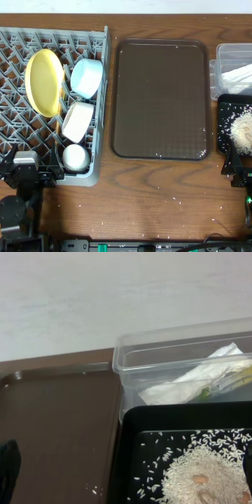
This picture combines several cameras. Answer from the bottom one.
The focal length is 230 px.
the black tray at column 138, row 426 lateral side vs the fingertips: right
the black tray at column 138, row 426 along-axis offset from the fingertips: 20 centimeters
